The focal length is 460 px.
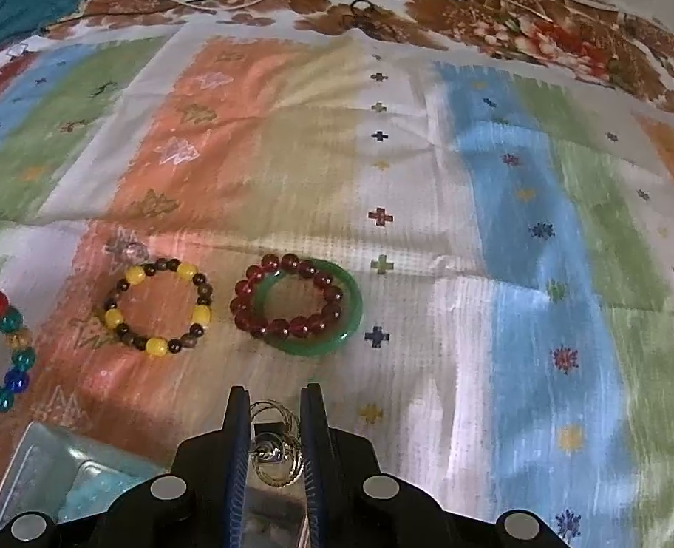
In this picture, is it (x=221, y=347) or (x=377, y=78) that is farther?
(x=377, y=78)

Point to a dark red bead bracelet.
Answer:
(287,295)

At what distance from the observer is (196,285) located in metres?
0.310

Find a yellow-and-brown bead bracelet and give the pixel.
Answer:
(159, 311)

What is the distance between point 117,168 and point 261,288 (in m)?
0.199

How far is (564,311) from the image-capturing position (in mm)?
316

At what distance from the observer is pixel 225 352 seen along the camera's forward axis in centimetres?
28.1

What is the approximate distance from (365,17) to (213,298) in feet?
1.806

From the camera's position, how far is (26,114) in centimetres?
43.3

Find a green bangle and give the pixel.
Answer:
[349,313]

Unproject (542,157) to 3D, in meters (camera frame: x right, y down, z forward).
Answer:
(0.223, -0.125, 0.445)

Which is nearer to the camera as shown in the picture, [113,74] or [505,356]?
[505,356]

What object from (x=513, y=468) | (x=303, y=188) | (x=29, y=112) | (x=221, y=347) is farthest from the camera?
(x=29, y=112)

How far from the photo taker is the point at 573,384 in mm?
280

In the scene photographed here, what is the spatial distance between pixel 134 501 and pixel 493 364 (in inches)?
10.33

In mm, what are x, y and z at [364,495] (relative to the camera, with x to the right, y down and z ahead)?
(6, 39, 74)

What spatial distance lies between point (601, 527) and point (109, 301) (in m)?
0.368

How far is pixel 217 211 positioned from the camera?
1.154 feet

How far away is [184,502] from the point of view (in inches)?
2.68

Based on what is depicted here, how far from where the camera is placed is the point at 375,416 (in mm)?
257
